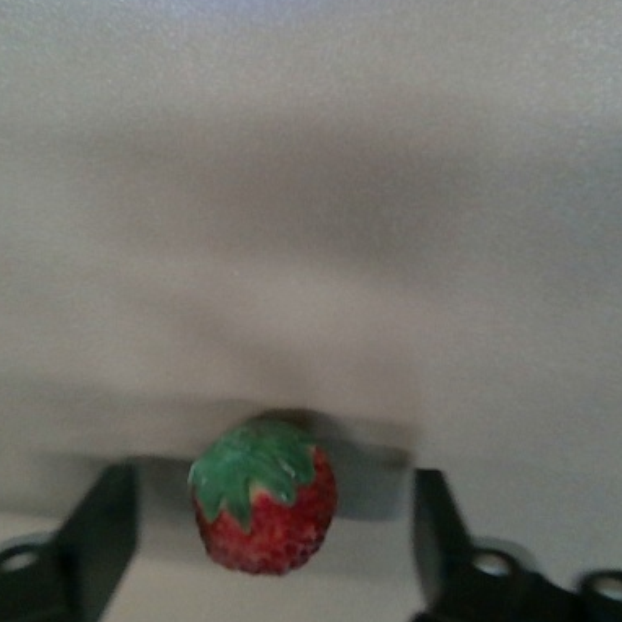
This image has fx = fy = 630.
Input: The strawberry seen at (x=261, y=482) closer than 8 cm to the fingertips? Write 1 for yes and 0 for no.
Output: 1
